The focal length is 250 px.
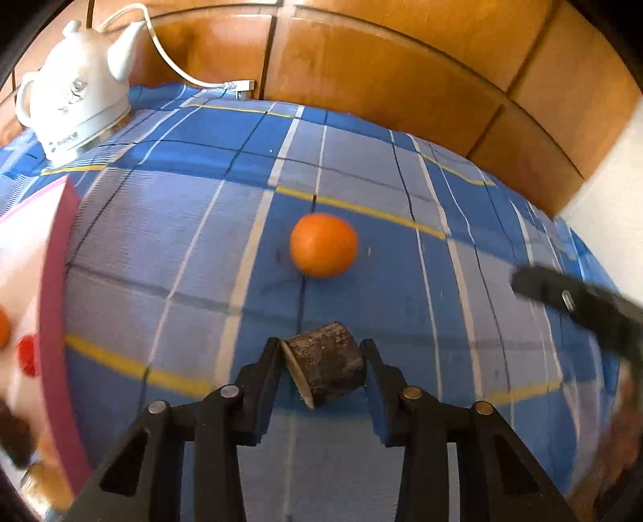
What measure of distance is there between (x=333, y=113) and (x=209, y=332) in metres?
0.332

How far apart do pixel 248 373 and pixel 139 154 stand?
0.238 meters

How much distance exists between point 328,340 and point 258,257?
0.255 feet

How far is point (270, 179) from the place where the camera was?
19.4 cm

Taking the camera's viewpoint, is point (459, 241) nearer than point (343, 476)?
No

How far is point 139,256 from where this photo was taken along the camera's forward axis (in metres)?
0.129

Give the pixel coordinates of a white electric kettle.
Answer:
[76, 96]

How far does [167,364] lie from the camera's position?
106 mm

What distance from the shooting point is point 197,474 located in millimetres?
40

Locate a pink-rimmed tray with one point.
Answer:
(54, 289)

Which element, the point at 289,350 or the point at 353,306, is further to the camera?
the point at 353,306

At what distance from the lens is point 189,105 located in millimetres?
244

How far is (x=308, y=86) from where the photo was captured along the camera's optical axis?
0.293 metres

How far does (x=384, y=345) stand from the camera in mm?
146

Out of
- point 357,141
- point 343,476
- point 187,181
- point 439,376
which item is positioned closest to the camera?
point 343,476

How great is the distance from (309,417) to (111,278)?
5.77 inches

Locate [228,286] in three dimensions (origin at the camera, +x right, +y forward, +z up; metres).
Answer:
(-0.054, 0.139, -0.003)

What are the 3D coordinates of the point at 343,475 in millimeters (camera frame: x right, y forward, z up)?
(12, 99, -102)

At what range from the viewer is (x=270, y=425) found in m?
0.106

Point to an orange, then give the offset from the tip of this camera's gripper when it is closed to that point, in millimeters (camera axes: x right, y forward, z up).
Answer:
(324, 245), offset (3, 4, 54)
